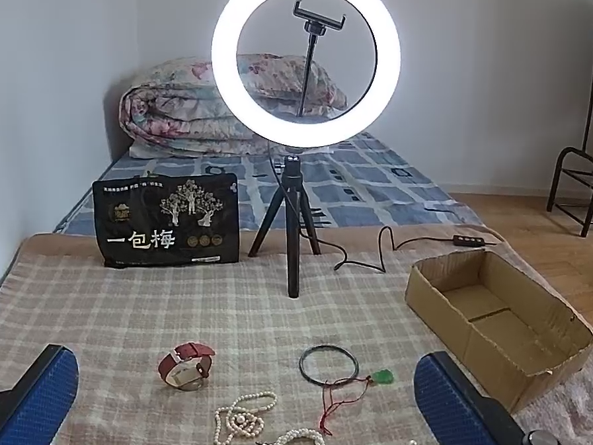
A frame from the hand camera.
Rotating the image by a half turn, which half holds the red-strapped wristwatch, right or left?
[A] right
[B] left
[A] right

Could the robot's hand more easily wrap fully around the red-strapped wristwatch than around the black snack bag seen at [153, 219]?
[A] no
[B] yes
[B] yes

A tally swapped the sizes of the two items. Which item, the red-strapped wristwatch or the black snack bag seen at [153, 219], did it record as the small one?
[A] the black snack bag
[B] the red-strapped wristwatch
[A] the black snack bag

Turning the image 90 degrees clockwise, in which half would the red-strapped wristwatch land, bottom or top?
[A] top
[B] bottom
[A] top

